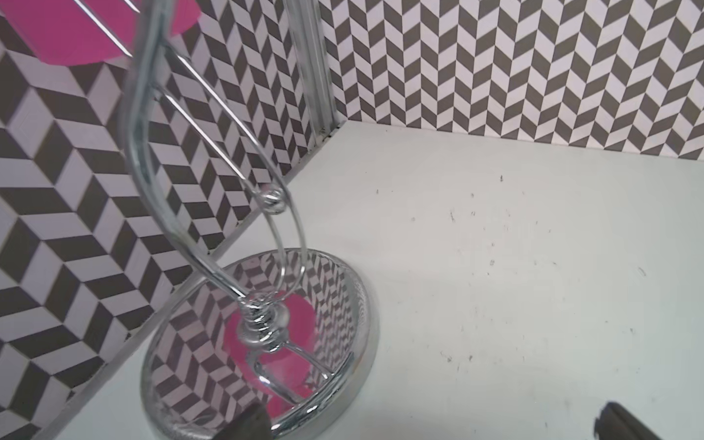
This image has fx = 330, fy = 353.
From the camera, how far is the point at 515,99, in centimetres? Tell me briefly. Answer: The point at 515,99 is at a depth of 44.9 centimetres.
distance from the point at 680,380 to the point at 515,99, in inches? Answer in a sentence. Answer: In the real scene, the point at 680,380 and the point at 515,99 are separated by 14.8 inches, point to point.
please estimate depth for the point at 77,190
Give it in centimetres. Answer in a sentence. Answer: The estimated depth of the point at 77,190 from the camera is 30.4 centimetres.
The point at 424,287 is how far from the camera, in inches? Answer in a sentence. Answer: From the lens, the point at 424,287 is about 10.7 inches away.
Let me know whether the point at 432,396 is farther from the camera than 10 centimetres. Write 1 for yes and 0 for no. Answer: 1
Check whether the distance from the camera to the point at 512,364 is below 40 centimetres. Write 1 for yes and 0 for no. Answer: 1
